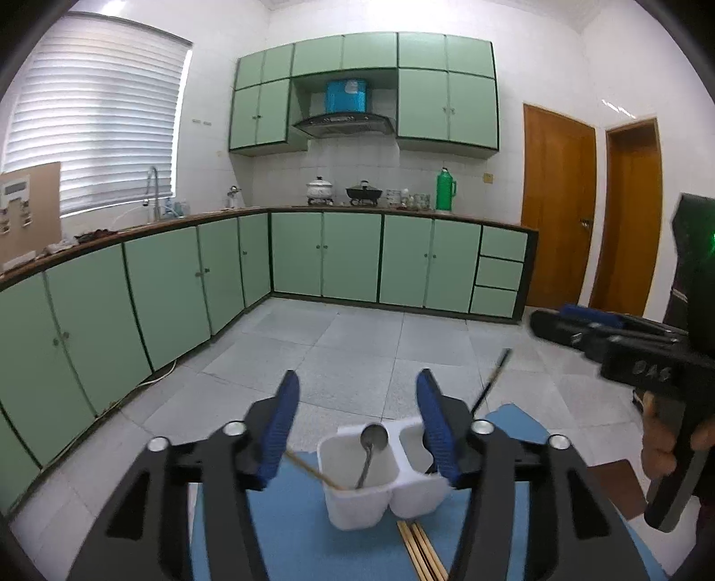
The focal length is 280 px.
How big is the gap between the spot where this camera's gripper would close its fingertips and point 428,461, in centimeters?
21.5

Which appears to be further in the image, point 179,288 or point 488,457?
point 179,288

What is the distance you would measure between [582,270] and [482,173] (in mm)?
1472

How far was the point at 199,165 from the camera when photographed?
70.34 inches

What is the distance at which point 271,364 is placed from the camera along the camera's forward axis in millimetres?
1415

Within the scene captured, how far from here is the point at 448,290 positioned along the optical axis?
2002mm

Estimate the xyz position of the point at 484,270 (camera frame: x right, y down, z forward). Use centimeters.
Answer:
(94.2, -25.1, 187.9)

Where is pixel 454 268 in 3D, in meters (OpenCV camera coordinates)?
(0.717, -0.263, 1.936)

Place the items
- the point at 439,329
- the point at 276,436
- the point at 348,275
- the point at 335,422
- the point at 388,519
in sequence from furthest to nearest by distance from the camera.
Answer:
the point at 348,275
the point at 439,329
the point at 335,422
the point at 388,519
the point at 276,436

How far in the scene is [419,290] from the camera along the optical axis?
206.2 centimetres

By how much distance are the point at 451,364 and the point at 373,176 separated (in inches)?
70.00

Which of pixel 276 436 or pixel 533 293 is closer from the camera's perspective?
pixel 276 436

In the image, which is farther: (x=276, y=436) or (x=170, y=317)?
(x=170, y=317)

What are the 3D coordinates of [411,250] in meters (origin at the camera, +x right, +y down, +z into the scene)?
(0.395, -0.389, 1.966)

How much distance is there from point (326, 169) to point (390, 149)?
2.101ft

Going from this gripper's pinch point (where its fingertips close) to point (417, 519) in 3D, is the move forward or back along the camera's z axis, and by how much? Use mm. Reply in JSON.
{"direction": "forward", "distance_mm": 127}

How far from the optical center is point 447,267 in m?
1.944

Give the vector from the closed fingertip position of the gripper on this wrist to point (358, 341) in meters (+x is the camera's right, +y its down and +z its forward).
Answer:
(0.004, 0.202, 1.578)

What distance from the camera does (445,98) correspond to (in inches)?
61.17

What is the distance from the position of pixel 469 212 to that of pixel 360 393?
6.203 ft

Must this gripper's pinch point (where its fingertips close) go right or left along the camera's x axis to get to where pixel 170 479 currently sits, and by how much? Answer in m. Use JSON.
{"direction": "left", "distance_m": 0.056}

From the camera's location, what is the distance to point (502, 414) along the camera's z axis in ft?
1.442

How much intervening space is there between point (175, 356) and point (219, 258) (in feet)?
2.212

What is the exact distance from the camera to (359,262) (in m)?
2.100

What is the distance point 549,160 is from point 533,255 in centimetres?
111.8

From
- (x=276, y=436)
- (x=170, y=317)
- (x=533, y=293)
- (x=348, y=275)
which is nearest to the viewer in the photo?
(x=276, y=436)

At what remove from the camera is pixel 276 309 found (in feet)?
7.007
